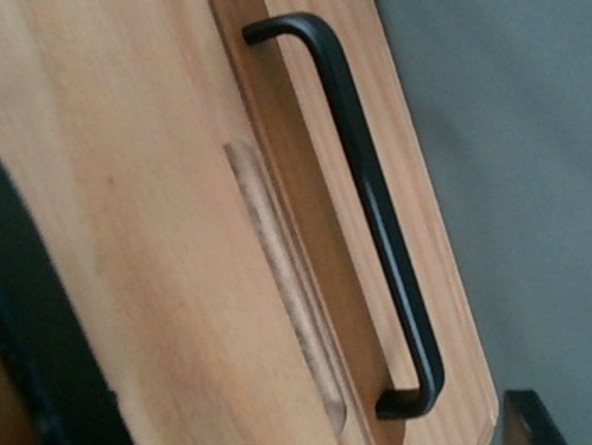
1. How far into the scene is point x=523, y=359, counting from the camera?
Roughly 38.6 cm from the viewpoint.
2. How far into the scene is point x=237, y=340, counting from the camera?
Roughly 21.1 cm from the viewpoint.
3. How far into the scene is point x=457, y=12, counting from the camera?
Roughly 32.6 cm from the viewpoint.
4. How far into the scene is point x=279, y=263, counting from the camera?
Roughly 23.8 cm from the viewpoint.
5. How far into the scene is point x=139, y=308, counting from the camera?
Roughly 17.9 cm from the viewpoint.
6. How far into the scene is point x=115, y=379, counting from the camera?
Roughly 16.9 cm from the viewpoint.
